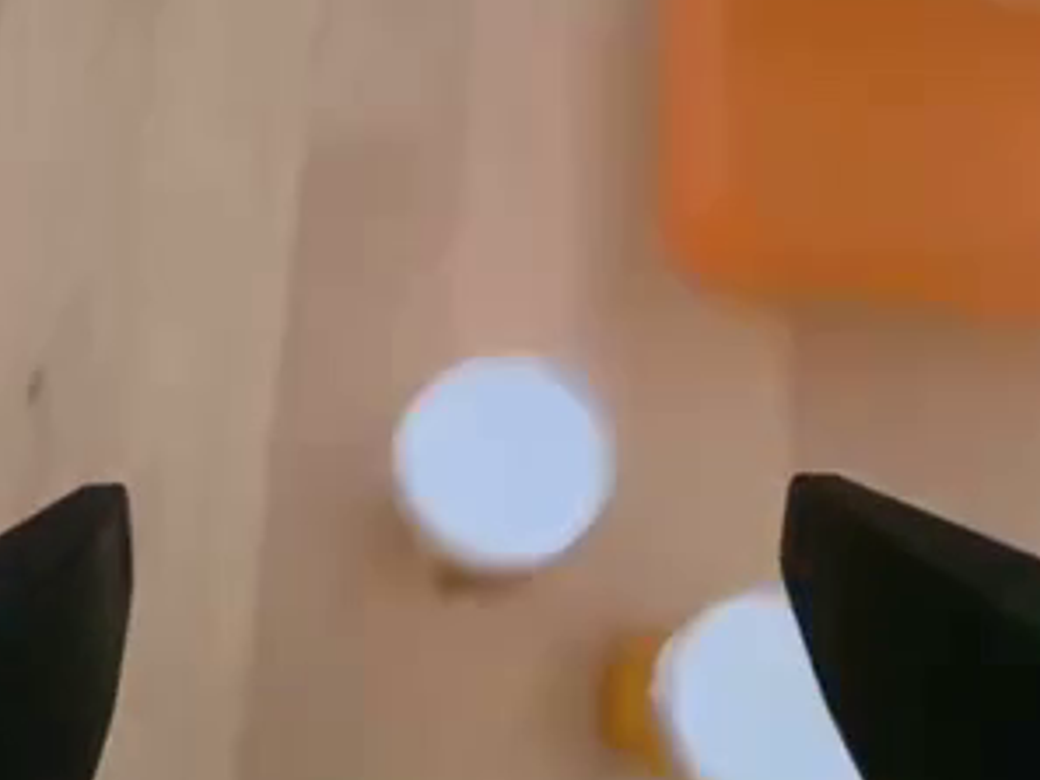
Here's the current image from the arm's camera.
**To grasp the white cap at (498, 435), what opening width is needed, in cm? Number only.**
4.6

